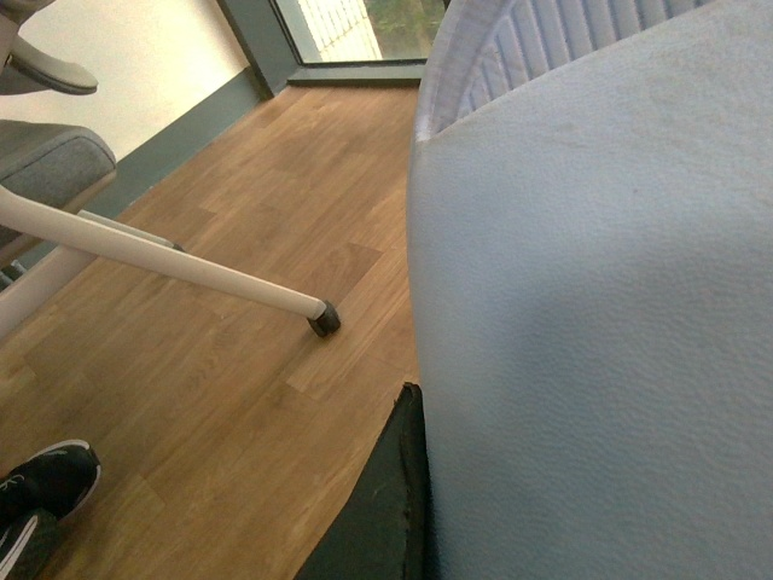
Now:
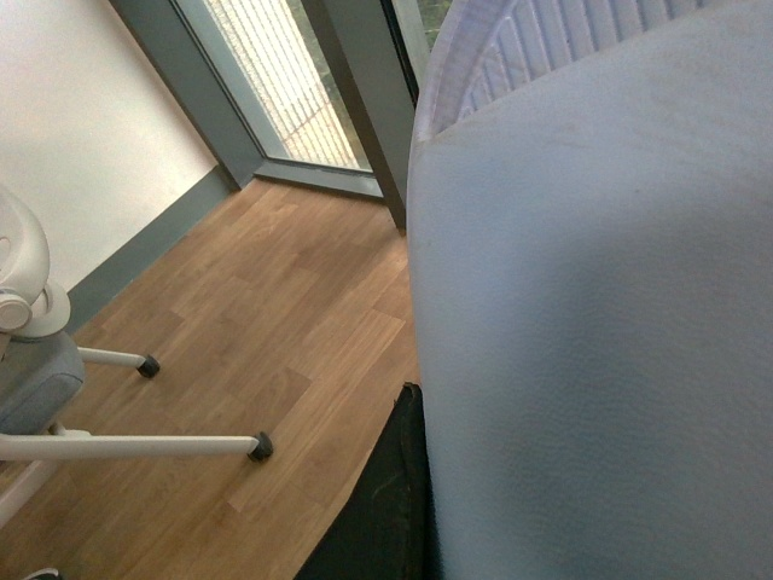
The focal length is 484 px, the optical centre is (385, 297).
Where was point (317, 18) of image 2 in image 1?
out of view
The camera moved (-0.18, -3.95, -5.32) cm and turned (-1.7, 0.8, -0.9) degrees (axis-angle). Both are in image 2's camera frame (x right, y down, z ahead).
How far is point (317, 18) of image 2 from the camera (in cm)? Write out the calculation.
Match in image 1: out of view, so can't triangulate
Estimated depth: about 84.6 cm
